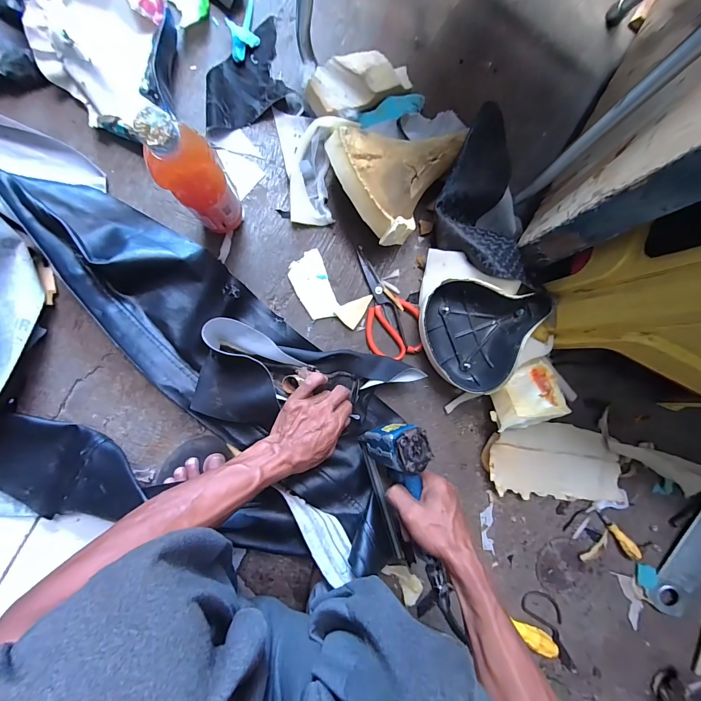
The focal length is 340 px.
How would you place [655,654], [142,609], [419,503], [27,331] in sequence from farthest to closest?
[655,654] → [27,331] → [419,503] → [142,609]

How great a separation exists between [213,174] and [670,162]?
46.2 cm

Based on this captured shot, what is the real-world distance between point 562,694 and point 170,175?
1029 millimetres

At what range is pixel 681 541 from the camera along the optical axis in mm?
624

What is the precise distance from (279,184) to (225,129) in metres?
0.11

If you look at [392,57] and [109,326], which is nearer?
[109,326]

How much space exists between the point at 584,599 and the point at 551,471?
25.0cm

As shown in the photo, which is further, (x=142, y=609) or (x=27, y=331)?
(x=27, y=331)

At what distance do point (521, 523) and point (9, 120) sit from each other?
103.0cm

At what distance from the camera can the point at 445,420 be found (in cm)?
58.0

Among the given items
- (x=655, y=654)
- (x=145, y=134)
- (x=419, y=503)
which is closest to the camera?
(x=145, y=134)

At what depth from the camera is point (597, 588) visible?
24.38 inches

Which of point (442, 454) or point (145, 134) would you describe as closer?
point (145, 134)

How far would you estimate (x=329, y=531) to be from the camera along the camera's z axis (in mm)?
480

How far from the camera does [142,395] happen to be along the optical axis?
1.715 ft

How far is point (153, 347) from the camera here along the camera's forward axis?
51.0 centimetres

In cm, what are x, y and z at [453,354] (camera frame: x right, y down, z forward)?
(16.9, 0.6, 55.5)

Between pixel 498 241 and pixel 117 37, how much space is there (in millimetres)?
626

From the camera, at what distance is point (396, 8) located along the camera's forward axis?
21.93 inches

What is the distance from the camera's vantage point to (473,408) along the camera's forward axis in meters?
0.59

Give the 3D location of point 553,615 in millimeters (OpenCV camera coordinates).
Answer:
(365, 476, 606)

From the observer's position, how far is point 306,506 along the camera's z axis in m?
0.48

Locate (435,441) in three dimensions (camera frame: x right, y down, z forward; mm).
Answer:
(148, 157, 582)
